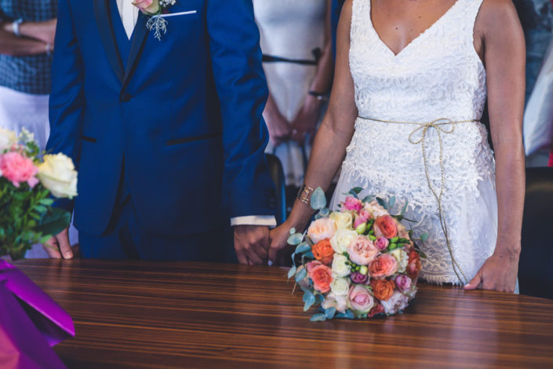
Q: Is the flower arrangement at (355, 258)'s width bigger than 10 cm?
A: yes
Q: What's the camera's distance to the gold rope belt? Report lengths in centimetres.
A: approx. 240 cm
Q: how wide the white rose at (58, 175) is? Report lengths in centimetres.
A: approx. 8 cm
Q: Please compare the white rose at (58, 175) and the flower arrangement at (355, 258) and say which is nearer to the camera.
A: the white rose
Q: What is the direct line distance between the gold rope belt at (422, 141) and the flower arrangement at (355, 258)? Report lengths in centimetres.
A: approx. 64 cm
